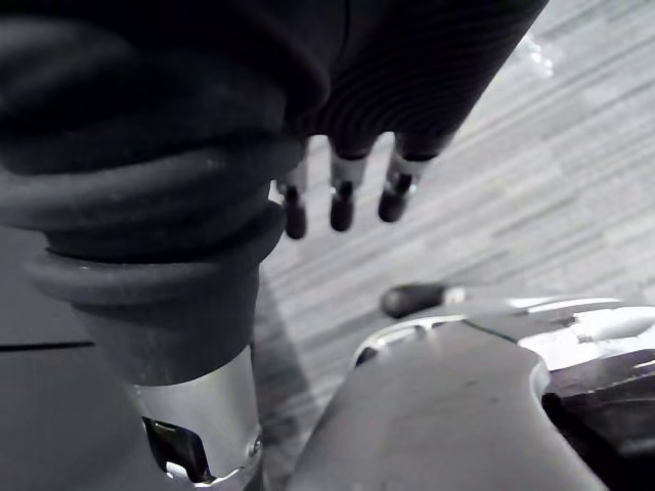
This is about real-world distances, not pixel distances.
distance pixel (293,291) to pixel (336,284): 4 in.
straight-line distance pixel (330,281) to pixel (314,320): 3 in.
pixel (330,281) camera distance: 24 in.
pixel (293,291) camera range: 25 in.
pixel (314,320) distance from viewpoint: 24 in.
